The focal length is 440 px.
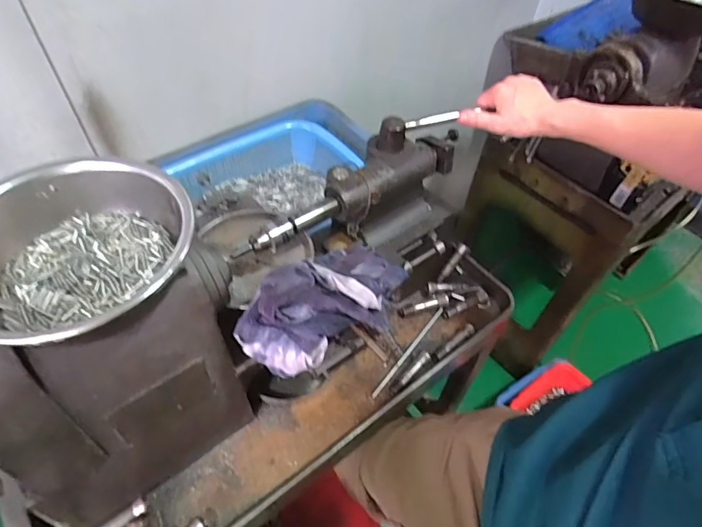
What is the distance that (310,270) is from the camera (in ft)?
1.477

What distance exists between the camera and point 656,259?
171.7cm

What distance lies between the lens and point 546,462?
363 mm

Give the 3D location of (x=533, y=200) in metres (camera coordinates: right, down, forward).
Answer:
(0.421, -0.145, 1.020)

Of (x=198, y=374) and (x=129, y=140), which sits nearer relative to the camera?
(x=198, y=374)

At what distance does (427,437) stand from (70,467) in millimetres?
379

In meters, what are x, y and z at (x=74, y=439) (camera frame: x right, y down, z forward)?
(-0.251, 0.160, 0.401)

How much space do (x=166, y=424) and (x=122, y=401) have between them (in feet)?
0.230

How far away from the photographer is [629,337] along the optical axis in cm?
147.7

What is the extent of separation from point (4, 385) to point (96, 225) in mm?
146

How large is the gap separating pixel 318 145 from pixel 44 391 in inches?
23.52

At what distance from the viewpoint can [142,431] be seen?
1.484 ft

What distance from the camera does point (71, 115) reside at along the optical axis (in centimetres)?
69.5

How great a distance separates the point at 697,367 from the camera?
0.252 metres

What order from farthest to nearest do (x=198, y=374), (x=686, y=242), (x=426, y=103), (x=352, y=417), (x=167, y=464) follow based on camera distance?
(x=686, y=242) → (x=426, y=103) → (x=352, y=417) → (x=167, y=464) → (x=198, y=374)

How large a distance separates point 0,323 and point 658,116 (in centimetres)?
61.8

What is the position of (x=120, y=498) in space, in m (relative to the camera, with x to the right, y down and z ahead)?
(-0.260, 0.265, 0.498)

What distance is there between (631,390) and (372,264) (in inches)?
9.87

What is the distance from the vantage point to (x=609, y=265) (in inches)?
36.95

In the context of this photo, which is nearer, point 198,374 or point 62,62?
point 198,374

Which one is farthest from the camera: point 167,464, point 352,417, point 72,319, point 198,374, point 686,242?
point 686,242

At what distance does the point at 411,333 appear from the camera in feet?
2.276
